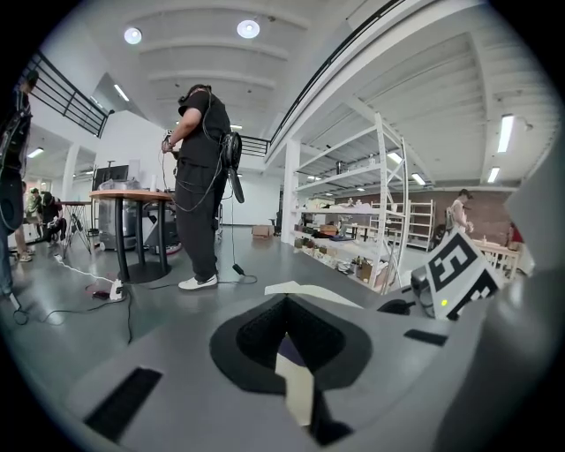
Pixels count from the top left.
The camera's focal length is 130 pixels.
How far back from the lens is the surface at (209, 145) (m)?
~0.742 metres.
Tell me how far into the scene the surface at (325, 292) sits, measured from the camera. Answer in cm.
~35.2 centimetres.
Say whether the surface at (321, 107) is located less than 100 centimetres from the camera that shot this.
No.
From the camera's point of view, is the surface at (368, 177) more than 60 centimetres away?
Yes.
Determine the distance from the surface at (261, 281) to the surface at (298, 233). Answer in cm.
~146.0 centimetres.
